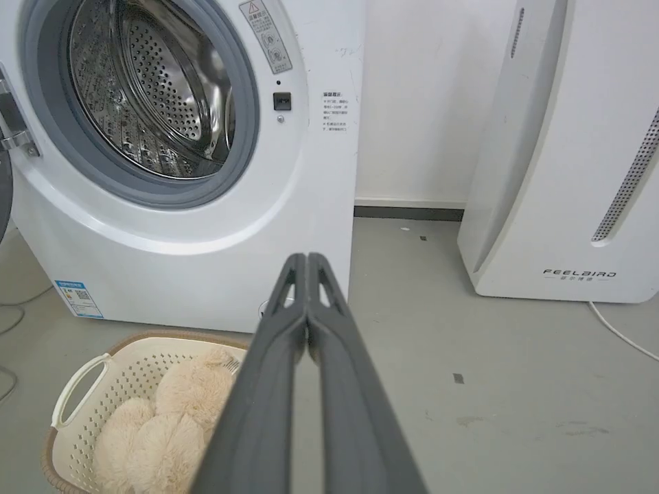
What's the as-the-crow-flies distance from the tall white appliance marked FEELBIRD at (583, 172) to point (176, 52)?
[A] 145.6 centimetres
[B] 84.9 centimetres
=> [B]
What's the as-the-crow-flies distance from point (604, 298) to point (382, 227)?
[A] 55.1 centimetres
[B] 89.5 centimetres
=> [A]
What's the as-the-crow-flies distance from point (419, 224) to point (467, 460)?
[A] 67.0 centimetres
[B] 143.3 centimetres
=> [A]
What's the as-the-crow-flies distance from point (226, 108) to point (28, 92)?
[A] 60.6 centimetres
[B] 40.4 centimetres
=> [B]
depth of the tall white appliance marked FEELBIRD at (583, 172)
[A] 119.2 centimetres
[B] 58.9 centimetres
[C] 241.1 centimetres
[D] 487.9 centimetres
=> [B]
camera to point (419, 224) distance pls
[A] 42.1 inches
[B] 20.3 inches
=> [A]
